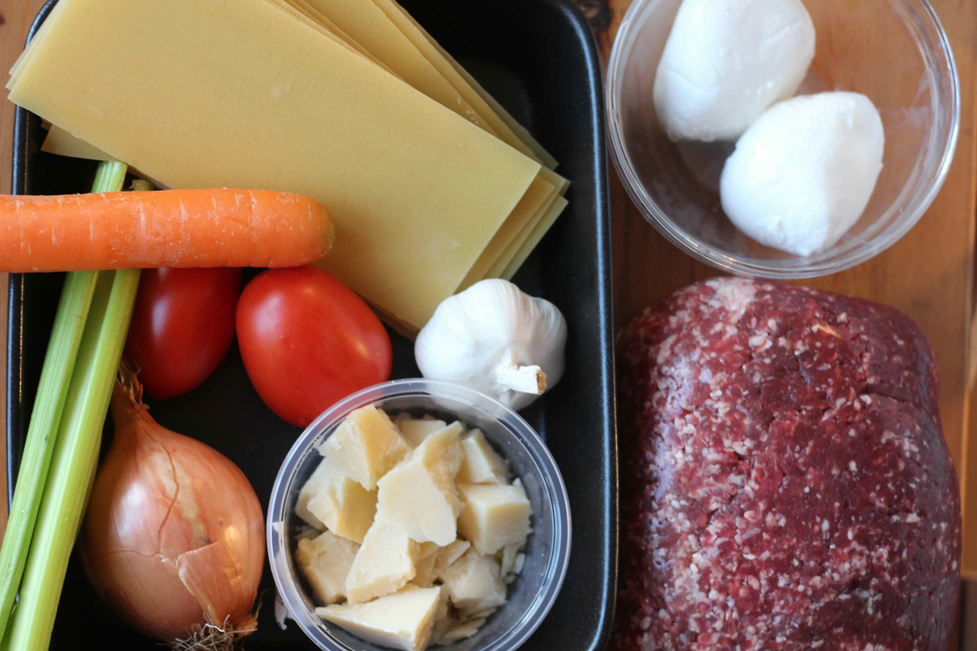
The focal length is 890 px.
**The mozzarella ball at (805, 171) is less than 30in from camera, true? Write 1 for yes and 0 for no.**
1

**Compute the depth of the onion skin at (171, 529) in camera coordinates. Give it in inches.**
11.9in

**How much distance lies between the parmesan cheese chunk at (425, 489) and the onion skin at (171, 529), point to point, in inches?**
3.4in

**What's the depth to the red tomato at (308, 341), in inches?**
12.8in

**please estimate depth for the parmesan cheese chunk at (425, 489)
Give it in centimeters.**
31.1cm

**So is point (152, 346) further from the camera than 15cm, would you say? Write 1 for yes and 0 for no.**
1

